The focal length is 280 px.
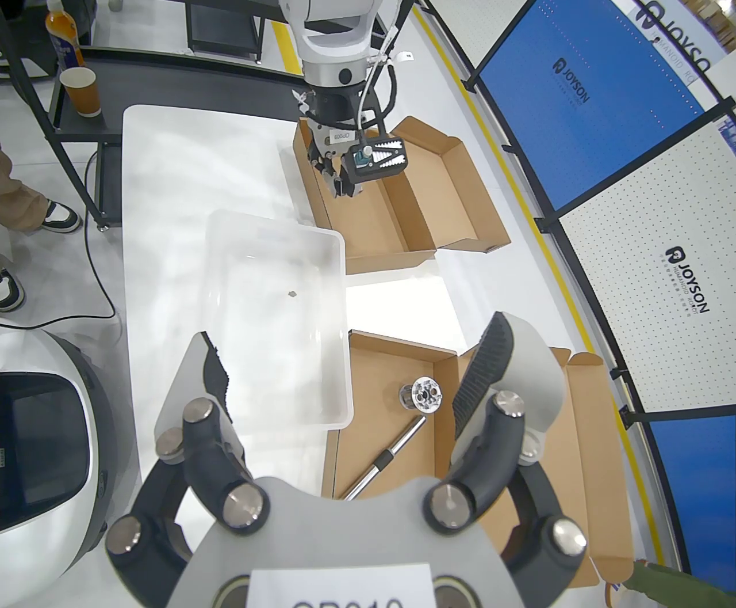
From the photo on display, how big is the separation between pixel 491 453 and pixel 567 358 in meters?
0.511

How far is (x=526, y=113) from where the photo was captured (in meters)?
1.927

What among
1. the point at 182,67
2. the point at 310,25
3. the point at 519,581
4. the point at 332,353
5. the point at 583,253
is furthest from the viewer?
the point at 583,253

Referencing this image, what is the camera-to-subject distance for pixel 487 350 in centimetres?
9.2

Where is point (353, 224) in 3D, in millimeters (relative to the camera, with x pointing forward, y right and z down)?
(593, -5, -169)

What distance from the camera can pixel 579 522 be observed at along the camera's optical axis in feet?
1.297

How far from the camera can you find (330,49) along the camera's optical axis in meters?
0.279

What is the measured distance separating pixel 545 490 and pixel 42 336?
81.3 centimetres

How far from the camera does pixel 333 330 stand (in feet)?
1.440

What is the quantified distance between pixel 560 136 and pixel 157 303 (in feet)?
8.111

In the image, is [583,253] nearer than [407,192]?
No

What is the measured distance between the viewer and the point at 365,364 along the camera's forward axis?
1.594 ft

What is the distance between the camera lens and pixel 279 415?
0.411m

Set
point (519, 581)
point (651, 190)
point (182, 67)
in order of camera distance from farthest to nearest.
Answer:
point (651, 190) > point (182, 67) > point (519, 581)

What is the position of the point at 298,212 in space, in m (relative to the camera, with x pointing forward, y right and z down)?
(0.550, -0.116, -0.183)

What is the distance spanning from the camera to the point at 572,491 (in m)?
0.415

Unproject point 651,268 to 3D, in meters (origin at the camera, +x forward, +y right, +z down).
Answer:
(1.456, 1.696, -0.217)

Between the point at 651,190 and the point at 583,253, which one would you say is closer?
the point at 651,190

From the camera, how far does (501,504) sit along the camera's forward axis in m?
0.406

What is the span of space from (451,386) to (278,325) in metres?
0.310

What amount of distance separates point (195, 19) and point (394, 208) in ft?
5.145

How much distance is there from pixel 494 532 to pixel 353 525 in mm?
485

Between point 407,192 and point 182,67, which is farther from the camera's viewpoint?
point 182,67
